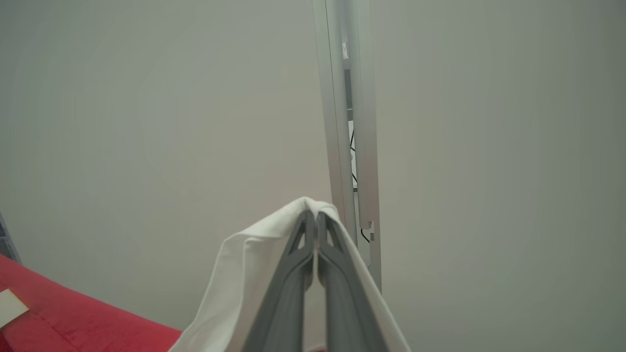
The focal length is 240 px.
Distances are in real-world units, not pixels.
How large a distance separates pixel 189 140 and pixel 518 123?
523 mm

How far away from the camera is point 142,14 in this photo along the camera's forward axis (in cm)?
37.5

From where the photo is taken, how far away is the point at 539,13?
272 mm

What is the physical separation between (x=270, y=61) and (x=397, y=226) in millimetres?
333

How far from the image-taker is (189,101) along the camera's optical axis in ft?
1.391

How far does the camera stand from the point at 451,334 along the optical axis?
1.340 feet

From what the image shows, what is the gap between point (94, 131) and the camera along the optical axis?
1.548 feet

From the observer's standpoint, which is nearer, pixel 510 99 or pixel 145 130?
pixel 510 99

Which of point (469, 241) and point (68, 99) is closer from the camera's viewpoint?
point (469, 241)

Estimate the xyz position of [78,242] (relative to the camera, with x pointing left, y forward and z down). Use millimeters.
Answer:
(580, 578, 114)

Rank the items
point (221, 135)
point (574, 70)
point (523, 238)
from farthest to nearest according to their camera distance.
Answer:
1. point (221, 135)
2. point (523, 238)
3. point (574, 70)

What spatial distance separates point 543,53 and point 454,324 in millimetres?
417

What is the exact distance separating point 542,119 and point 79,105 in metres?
0.775

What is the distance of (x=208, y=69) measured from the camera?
399 millimetres

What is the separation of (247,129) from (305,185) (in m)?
0.140

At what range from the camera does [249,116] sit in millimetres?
408

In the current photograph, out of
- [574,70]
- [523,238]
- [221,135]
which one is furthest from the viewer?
[221,135]

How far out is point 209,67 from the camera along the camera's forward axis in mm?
397

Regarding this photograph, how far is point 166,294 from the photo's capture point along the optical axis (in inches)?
22.67

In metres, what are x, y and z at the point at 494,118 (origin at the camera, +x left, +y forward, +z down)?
(-0.246, 0.315, -0.105)

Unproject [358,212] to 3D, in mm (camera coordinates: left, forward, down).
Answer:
(-78, 406, 27)

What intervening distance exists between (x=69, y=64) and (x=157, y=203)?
0.303m

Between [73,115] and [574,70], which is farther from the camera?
[73,115]
